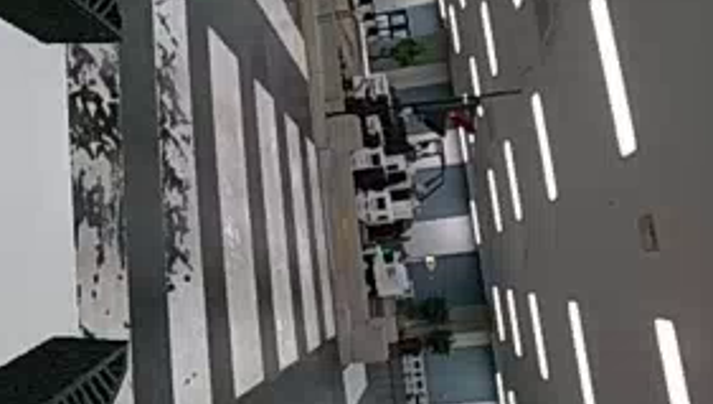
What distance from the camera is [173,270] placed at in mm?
2504

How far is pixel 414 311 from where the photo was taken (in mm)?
14370

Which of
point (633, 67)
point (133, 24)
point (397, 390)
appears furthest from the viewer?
point (397, 390)

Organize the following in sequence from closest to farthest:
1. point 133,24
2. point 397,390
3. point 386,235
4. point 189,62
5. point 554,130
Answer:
point 133,24 < point 189,62 < point 554,130 < point 386,235 < point 397,390

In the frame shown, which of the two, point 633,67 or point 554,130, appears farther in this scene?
point 554,130

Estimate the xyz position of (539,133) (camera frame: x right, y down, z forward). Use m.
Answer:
(2.102, -0.799, 6.467)

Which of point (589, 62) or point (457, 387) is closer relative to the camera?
point (589, 62)

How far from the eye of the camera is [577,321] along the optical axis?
602.5 cm

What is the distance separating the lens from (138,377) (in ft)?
6.90

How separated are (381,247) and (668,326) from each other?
588.2 centimetres

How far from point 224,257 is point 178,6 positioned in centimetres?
142.8

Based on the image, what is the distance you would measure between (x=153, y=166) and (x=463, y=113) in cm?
485.7

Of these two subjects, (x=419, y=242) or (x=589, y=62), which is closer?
(x=589, y=62)

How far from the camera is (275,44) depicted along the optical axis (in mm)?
5149

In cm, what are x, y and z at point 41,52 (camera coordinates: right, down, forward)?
(-36.3, -17.3, 61.0)

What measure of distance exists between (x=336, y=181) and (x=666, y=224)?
4.37m

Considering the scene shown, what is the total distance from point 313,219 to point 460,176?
9220mm

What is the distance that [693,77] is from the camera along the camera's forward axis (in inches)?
119.75

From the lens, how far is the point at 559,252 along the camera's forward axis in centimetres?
654.7

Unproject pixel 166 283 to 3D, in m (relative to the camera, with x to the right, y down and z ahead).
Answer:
(-0.848, 0.360, 2.415)

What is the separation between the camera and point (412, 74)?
48.188 feet

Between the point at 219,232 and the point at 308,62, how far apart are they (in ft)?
13.40

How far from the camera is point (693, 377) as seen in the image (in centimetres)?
353.0
